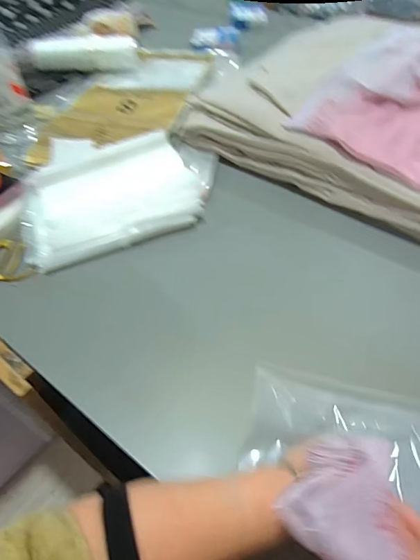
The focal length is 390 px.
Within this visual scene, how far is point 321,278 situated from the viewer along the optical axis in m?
0.634

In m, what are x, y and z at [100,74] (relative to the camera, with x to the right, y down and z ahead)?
(-0.261, -0.488, 0.919)

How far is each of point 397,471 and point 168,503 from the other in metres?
0.232

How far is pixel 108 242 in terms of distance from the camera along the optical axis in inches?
21.93

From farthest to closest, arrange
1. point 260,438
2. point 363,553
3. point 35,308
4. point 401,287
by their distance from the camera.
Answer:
point 401,287, point 35,308, point 260,438, point 363,553

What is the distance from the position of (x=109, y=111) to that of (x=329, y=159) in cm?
45.4

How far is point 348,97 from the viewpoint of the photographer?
64.6 cm

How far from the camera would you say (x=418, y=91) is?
69.0 cm

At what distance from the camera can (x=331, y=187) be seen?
0.604 meters

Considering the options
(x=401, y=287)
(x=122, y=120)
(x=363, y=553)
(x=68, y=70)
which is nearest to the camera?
(x=363, y=553)

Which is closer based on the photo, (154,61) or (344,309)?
(344,309)

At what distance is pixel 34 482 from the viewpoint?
756 mm

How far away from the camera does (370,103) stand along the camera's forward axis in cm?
66.0

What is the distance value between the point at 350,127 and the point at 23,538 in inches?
25.57

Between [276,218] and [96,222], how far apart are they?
0.280m

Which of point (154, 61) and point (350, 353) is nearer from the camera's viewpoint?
point (350, 353)

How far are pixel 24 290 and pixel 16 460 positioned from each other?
0.383 metres

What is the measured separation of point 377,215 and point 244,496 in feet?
1.471

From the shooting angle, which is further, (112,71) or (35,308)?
(112,71)

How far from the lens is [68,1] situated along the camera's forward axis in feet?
3.813

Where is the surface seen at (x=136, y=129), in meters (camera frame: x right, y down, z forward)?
(-0.146, -0.298, 0.765)

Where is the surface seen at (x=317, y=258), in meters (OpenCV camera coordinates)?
(0.174, -0.034, 0.630)

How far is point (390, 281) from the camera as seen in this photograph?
0.598 metres
